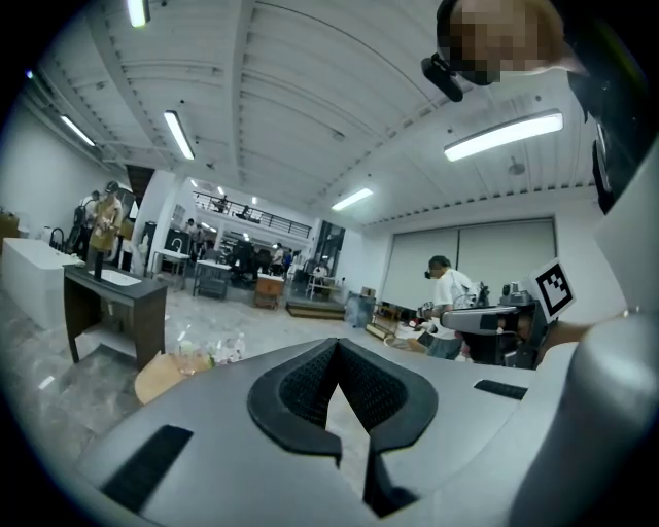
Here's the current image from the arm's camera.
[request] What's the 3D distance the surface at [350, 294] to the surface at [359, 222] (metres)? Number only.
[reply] 2.21
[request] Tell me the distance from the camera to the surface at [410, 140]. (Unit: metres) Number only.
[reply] 1.33
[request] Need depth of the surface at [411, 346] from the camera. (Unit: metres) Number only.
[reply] 2.18
